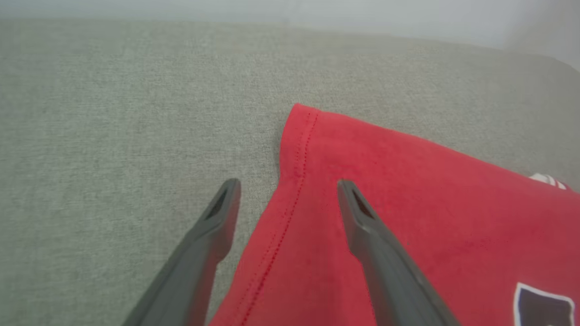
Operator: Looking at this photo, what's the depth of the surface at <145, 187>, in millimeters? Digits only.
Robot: 120
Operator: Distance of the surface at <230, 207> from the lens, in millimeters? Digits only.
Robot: 89
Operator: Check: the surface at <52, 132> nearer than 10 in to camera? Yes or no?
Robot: yes
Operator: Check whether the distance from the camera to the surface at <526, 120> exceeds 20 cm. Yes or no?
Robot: yes
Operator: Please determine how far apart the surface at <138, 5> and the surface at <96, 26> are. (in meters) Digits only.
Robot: 0.061
